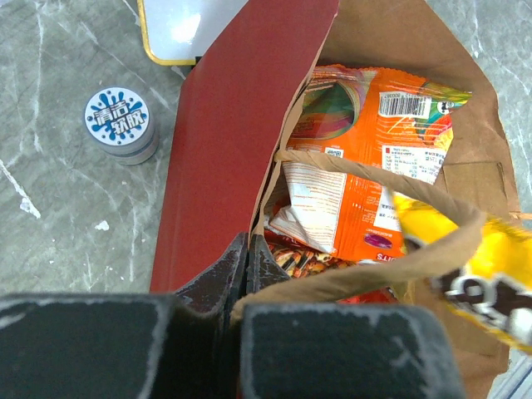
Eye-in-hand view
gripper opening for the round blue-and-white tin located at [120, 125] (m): 0.083
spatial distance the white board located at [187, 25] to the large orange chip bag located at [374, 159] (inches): 10.7
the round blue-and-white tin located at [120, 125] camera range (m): 0.312
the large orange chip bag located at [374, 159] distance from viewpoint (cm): 21.8
